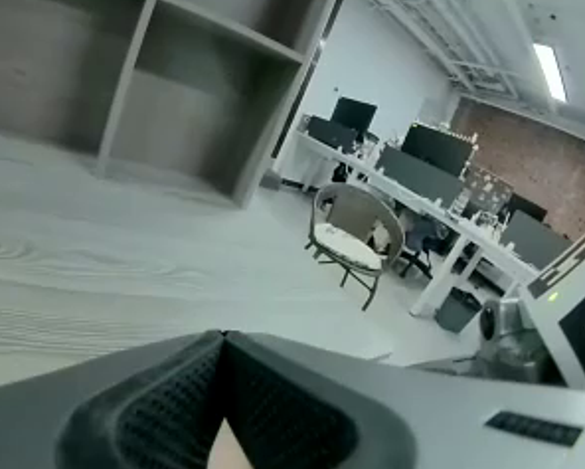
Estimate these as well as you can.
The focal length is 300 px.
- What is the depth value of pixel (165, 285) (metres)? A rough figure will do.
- Roughly 0.26 m.
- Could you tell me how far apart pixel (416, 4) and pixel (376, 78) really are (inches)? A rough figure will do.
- roughly 40 in
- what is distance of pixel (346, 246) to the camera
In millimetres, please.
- Close to 1593 mm.
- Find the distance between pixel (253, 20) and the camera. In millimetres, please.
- I'd estimate 453 mm.
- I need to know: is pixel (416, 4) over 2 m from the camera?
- Yes.
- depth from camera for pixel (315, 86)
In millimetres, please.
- 3266 mm.
